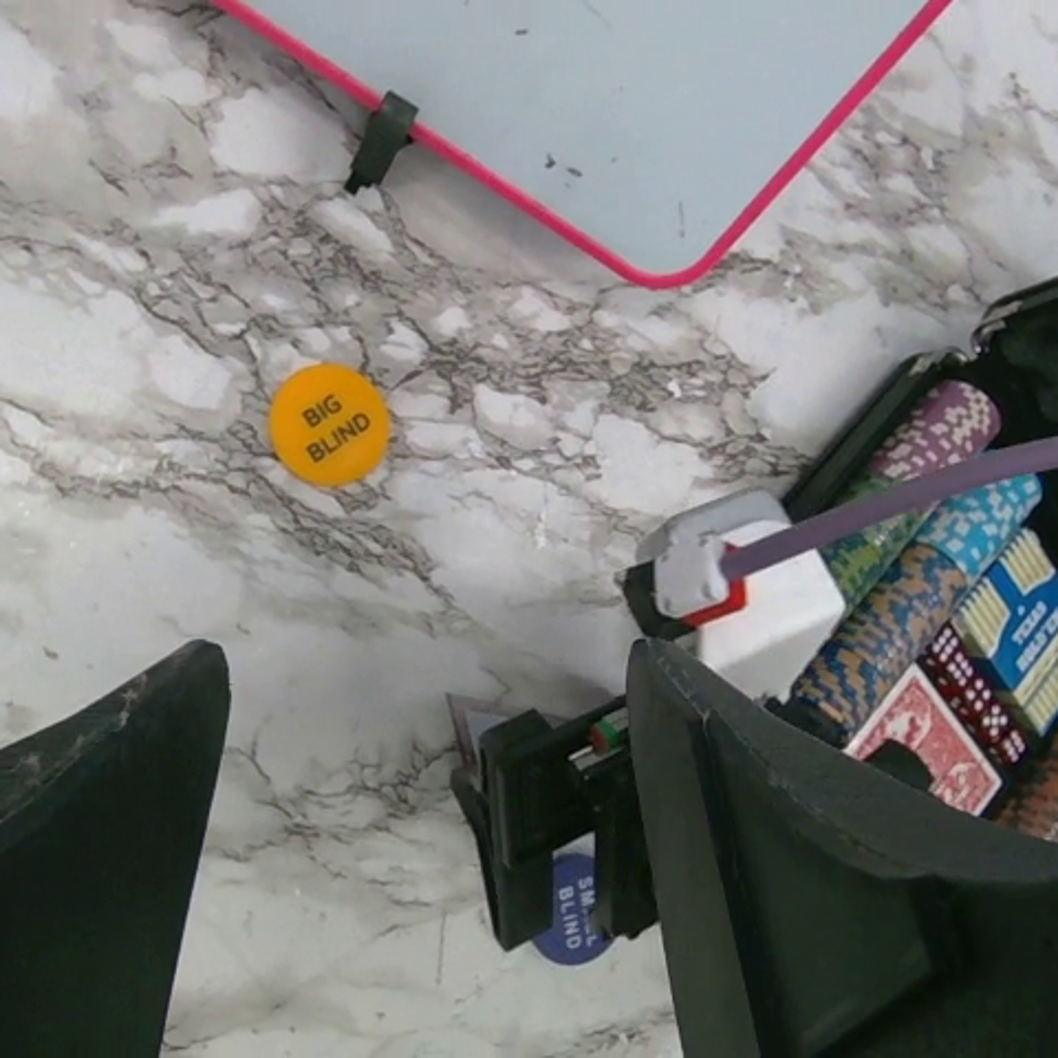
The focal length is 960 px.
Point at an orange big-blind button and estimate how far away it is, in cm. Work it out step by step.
Pixel: (329, 419)
Opposite edges: (329, 364), (329, 486)
Apparent size = 486 − 364 = 122 px
Physical size ≈ 4.8 cm
Distance from the camera = focal length × physical size / apparent size = 960 × 4.8 / 122 = 37.8 cm
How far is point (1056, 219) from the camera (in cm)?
53.6
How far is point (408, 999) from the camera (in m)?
0.40
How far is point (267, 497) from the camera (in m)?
0.38
